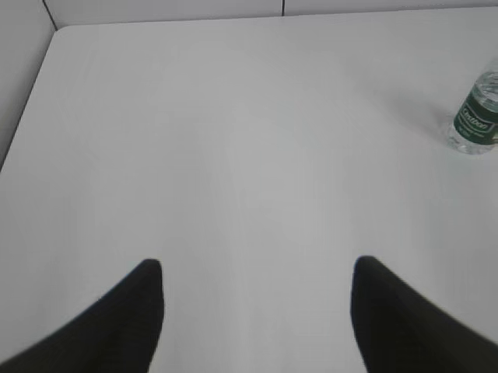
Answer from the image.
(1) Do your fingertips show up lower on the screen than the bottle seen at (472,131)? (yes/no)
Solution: Yes
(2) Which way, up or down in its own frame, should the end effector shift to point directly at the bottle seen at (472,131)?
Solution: down
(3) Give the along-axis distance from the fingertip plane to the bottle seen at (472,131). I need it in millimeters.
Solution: 355
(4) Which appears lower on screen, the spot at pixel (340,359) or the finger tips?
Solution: The spot at pixel (340,359)
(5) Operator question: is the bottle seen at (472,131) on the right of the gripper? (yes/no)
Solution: Yes
